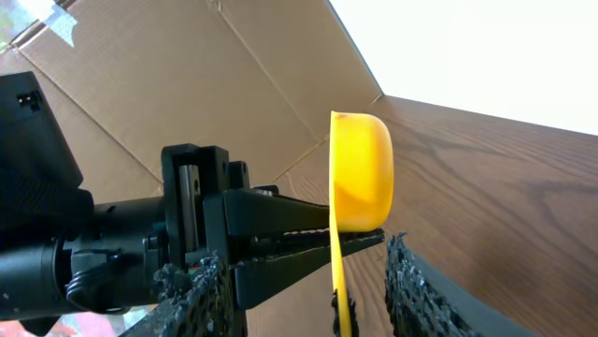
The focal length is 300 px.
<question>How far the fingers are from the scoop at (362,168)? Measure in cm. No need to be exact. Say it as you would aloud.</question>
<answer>six centimetres</answer>
